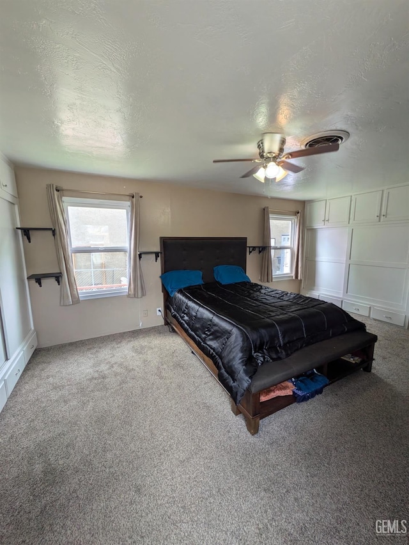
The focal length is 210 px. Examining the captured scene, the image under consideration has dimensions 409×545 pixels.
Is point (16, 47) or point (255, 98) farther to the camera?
point (255, 98)

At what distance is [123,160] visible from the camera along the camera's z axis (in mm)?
2490

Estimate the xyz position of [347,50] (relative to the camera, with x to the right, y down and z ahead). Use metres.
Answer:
(0.71, -1.09, 1.05)

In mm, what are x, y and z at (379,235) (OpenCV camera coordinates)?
(3100, -663, 3785)

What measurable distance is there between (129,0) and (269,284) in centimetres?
467

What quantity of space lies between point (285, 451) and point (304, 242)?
440cm

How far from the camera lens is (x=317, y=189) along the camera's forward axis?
380 cm

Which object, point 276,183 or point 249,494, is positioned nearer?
point 249,494

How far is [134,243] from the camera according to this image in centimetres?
321

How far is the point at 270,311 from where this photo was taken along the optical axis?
7.53 ft

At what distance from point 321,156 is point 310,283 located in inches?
134

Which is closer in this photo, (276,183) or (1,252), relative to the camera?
(1,252)

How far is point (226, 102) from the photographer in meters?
1.43

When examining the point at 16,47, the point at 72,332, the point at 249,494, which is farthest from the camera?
the point at 72,332

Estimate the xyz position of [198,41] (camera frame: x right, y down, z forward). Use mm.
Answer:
(-29, -1087, 1004)

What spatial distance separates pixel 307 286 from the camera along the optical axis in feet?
16.9

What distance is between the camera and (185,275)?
3594mm

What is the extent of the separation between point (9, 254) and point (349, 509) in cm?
347

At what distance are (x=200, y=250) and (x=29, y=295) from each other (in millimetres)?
2573

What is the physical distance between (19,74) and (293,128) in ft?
6.11

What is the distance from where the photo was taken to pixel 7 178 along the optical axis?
2363 millimetres

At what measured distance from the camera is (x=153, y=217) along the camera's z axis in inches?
137

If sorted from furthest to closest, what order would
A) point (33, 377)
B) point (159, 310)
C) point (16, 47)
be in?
point (159, 310)
point (33, 377)
point (16, 47)
